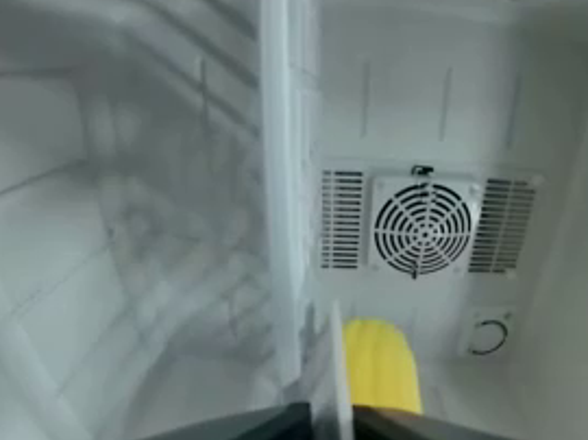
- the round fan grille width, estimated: 0.080 metres
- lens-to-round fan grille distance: 0.254 metres
